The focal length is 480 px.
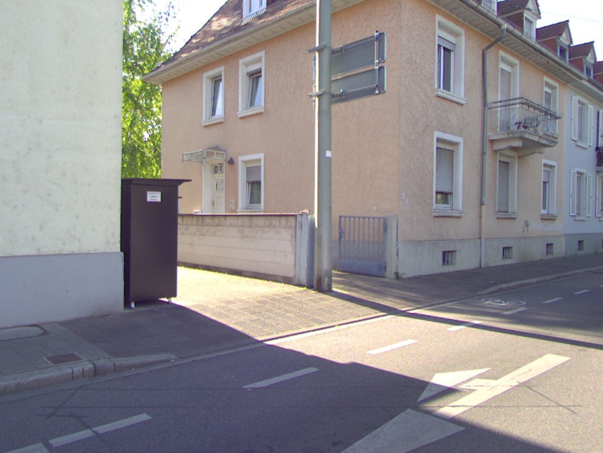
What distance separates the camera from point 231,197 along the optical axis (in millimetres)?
17159

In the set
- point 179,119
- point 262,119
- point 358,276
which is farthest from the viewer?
point 179,119

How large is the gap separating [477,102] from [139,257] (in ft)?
39.8

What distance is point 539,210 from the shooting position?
64.0ft

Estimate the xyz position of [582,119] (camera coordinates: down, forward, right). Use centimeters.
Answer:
(-473, 2387, 1279)

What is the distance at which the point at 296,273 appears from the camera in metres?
10.2

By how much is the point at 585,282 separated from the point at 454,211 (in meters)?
3.54

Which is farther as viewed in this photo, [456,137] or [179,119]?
[179,119]

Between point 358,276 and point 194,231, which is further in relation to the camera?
point 194,231

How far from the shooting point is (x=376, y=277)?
12014 millimetres

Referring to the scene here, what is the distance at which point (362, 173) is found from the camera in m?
13.3

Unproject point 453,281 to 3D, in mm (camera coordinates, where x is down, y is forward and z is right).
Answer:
(1274, 12230, 3628)

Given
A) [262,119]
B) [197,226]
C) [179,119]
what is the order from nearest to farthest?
[197,226], [262,119], [179,119]

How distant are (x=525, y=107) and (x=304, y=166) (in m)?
8.91

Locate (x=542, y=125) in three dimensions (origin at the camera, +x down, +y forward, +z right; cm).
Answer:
(-318, 1671, 776)

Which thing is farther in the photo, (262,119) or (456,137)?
(262,119)

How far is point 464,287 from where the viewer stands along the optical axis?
11.5 meters

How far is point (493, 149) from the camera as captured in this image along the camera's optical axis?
16.4 m

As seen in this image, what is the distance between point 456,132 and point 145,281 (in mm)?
10546

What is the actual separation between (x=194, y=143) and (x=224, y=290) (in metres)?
11.0

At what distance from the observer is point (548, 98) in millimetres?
20165

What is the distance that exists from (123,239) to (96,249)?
65cm

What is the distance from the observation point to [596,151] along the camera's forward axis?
24836mm
